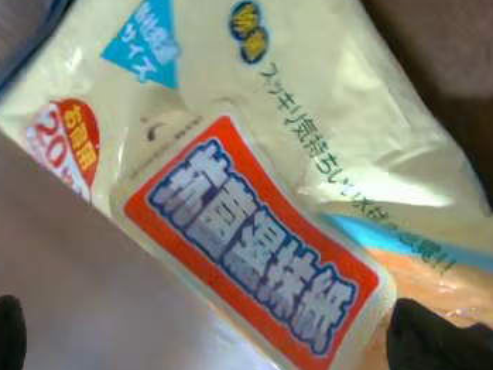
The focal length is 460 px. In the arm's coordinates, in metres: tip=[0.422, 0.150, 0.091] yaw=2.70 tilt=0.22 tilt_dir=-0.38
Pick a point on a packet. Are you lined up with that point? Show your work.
Packet: pixel (212, 103)
Where the gripper would land: (243, 191)
Gap right in the picture ≈ -0.012 m
Gap up in the picture ≈ 0.025 m
Picture right, in the arm's axes = (cos(yaw), sin(yaw)) = (cos(2.70), sin(2.70)) = (-0.904, 0.427)
Picture up, in the arm's axes = (-sin(yaw), cos(yaw)) = (-0.427, -0.904)
Move = gap right × picture right + gap up × picture up = -0.012 × (-0.904, 0.427) + 0.025 × (-0.427, -0.904) = (0.000, -0.028) m
Goal = tip + move = (0.422, 0.150) + (0.000, -0.028) = (0.422, 0.122) m
Distance to move = √(0.000² + (-0.028)²) = 0.028 m
Lined up (within 0.02 m)? 0.028 ≥ 0.02, so no
